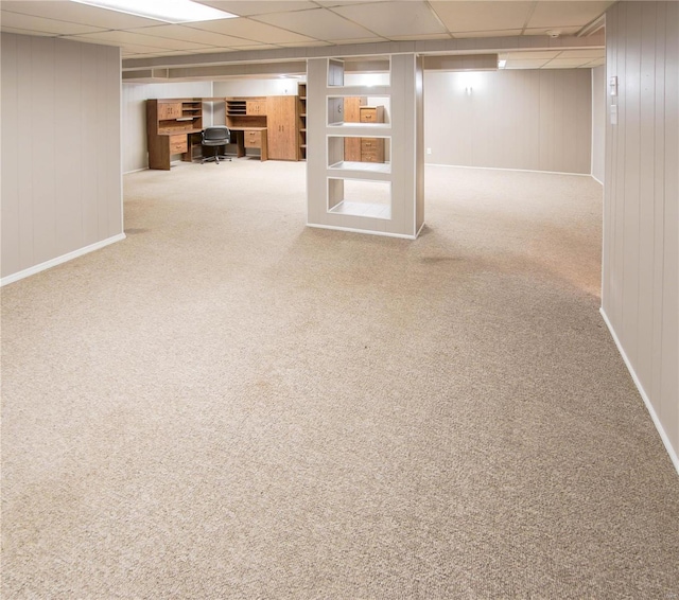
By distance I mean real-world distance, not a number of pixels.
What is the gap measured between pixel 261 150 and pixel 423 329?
32.3 feet

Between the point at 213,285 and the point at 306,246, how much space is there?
4.51 feet

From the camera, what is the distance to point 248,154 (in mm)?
13633

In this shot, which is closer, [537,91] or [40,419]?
[40,419]

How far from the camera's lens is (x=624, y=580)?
62.0 inches

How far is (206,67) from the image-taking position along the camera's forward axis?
762 cm

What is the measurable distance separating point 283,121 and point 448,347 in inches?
400

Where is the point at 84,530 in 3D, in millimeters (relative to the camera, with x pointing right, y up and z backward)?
(-807, -730, -1800)

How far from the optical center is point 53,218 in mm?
4688

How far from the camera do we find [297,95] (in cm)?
1227

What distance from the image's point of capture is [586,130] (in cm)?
1027

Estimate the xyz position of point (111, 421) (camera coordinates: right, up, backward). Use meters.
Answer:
(-0.98, -0.52, -2.44)

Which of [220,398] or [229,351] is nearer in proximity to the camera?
[220,398]

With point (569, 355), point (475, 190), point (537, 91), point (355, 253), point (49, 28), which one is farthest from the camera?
point (537, 91)

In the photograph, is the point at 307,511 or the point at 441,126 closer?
the point at 307,511

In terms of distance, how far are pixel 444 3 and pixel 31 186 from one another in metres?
3.30

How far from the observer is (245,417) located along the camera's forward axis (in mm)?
2475

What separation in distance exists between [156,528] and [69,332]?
1.96 metres

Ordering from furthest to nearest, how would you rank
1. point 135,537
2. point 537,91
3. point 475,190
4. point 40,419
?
1. point 537,91
2. point 475,190
3. point 40,419
4. point 135,537

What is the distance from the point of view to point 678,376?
2.08 metres

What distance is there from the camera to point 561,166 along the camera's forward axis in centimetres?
1062

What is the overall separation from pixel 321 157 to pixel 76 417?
4.13m

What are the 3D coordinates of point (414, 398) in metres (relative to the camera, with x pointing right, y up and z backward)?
(0.35, -0.46, -2.65)
